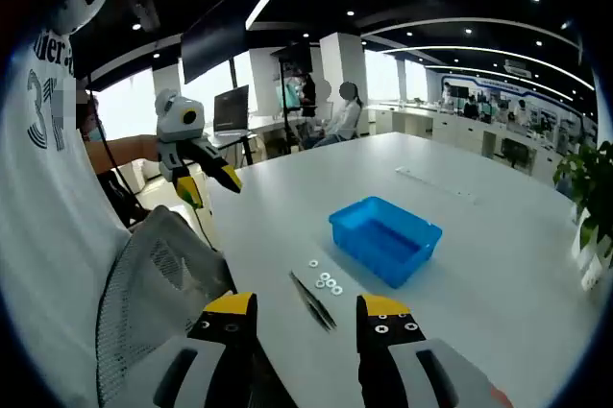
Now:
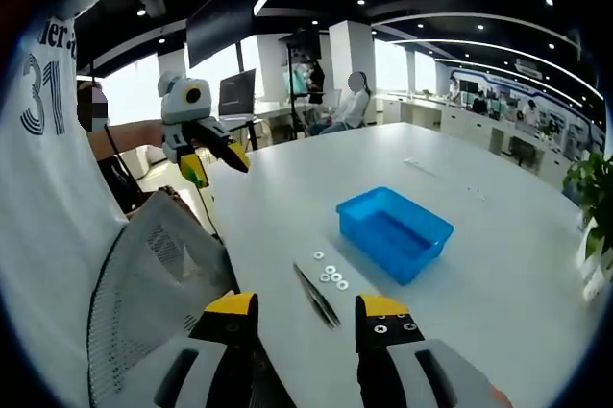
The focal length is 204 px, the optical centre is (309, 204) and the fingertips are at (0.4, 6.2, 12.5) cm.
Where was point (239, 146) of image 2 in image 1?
[233, 165]
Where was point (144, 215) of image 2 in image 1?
[146, 229]
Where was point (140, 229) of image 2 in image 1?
[143, 242]
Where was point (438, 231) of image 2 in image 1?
[428, 236]
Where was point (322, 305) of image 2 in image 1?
[318, 309]
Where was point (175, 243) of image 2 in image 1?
[175, 258]
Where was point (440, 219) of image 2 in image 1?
[429, 224]
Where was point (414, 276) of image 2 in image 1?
[406, 280]
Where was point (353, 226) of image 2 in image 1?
[345, 234]
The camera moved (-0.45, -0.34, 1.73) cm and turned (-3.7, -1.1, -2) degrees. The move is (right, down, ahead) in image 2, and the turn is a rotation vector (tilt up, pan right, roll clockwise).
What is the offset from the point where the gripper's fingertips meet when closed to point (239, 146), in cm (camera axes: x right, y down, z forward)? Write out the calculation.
Match in image 1: (233, 165)
Lens distortion: small
Corrected for the turn = (233, 165) rotated by (3.7, 1.1, 2) degrees = (238, 149)
Disparity in y = 149 - 146 = 3 px, too small to triangulate
Depth ≈ 25.5 cm
Right of the camera ≈ -9.3 cm
Down from the camera ≈ -7.8 cm
Offset = (right, down, depth) - fingertips = (-9.3, -7.8, 25.5) - (0.4, 6.2, 12.5) = (-9.7, -14.0, 13.0) cm
Between the fingers? no
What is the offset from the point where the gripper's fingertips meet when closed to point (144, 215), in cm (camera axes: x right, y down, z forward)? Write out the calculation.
Match in image 1: (146, 229)
Lens distortion: too large to triangulate
Depth ≈ 21.4 cm
Right of the camera ≈ -22.8 cm
Down from the camera ≈ 1.6 cm
Offset = (right, down, depth) - fingertips = (-22.8, 1.6, 21.4) - (0.4, 6.2, 12.5) = (-23.2, -4.6, 8.9) cm
Between the fingers? no
